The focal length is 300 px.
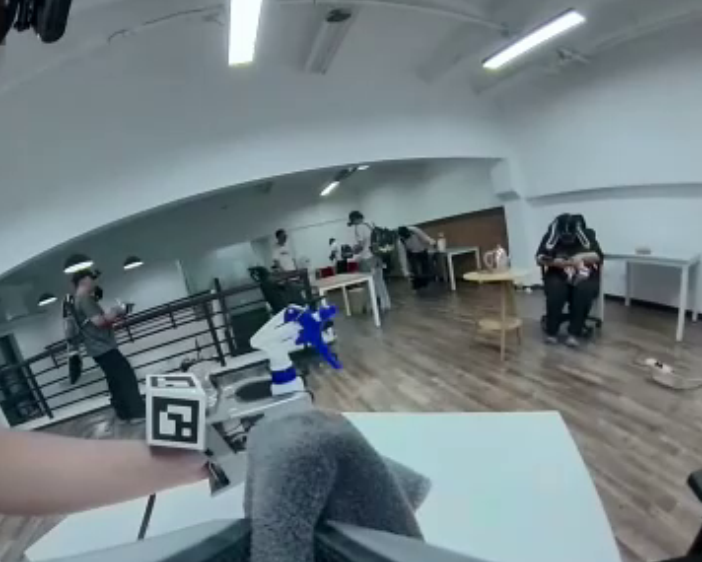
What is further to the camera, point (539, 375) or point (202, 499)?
point (539, 375)

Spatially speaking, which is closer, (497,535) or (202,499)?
(497,535)

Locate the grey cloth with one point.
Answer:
(288,555)

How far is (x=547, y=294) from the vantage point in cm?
271.1

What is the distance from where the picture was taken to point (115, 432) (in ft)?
6.557

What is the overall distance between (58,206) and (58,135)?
31.80 inches

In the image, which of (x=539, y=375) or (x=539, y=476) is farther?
(x=539, y=375)

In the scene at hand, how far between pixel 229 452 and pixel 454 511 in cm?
32.0

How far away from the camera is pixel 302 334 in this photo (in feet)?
1.146

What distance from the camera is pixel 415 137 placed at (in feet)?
13.174

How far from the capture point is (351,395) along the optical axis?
2.264 meters

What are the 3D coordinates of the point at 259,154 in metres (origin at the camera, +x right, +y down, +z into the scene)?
(-0.966, -1.458, 3.314)

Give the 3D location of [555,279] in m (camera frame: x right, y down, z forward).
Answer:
(1.856, -0.107, 2.630)

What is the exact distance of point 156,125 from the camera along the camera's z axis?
282.3 cm

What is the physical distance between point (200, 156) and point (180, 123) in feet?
1.464

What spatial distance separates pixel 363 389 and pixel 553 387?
4.668 ft

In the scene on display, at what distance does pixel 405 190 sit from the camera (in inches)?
256.97

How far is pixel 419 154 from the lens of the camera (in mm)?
4040
